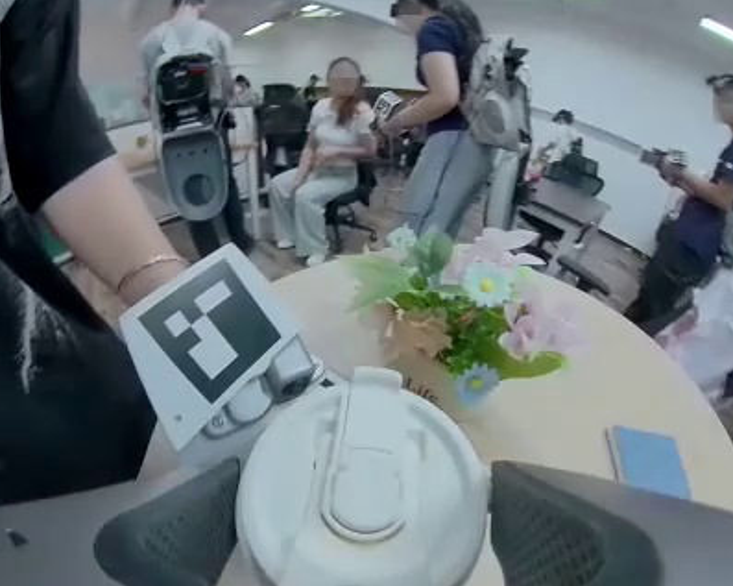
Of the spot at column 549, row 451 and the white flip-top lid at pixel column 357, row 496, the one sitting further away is the spot at column 549, row 451.
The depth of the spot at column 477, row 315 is 0.228 metres.
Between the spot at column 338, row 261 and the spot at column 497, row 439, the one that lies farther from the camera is the spot at column 338, row 261.
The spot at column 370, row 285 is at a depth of 0.240 metres.
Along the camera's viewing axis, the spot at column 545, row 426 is 0.300 metres out.
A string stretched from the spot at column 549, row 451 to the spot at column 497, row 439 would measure 0.071 metres.
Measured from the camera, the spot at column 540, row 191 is 1.458 metres away.
